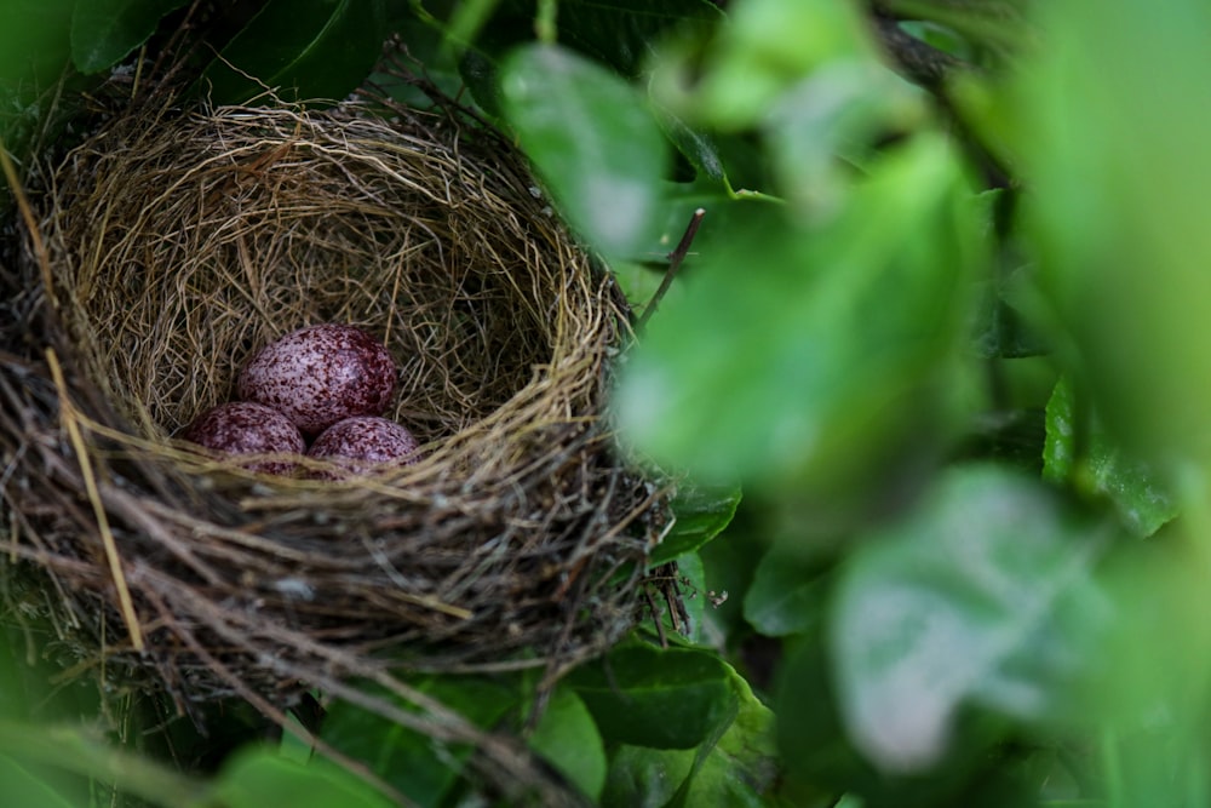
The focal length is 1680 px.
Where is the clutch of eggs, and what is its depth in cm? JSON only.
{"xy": [311, 406], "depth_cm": 24.6}
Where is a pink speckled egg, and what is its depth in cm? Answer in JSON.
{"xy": [321, 376], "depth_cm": 24.3}
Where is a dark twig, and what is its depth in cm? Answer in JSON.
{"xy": [672, 267], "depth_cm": 20.0}
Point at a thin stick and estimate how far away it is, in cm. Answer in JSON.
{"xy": [97, 503], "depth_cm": 17.6}
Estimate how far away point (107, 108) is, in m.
0.209
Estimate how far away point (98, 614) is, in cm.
18.3
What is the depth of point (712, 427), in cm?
12.5
